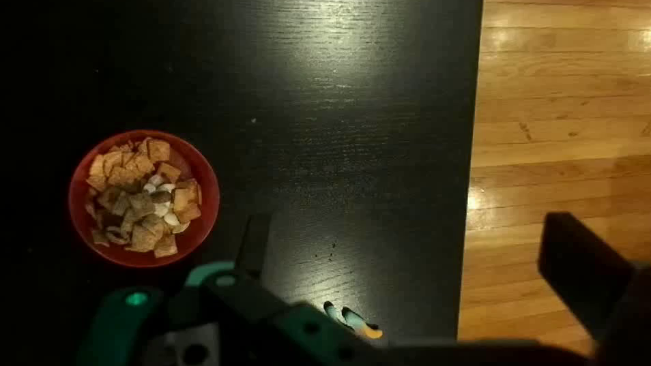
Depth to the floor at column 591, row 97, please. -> Around 149.1 centimetres
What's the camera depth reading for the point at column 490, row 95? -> Around 139.6 centimetres
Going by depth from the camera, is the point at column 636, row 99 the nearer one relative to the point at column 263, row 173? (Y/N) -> N
